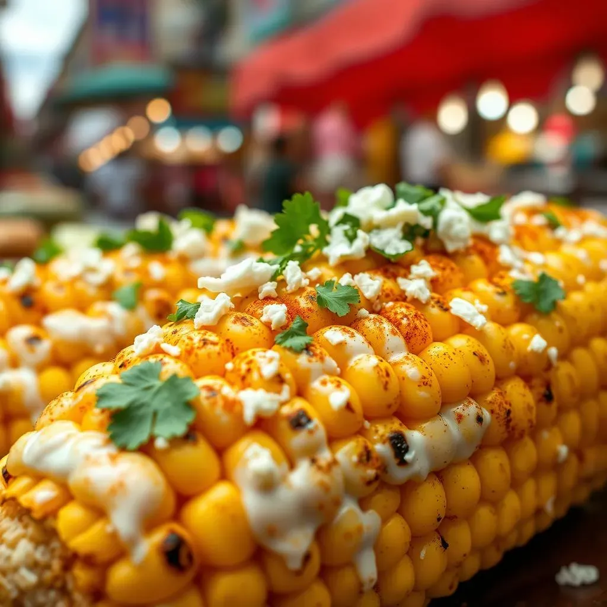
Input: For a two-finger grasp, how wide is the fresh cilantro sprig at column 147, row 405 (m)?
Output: 0.016 m
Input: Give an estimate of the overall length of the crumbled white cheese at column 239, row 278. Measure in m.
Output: 0.014 m
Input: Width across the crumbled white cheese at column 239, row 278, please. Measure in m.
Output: 0.006 m
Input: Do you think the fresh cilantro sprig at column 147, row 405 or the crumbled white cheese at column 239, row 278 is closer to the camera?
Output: the fresh cilantro sprig
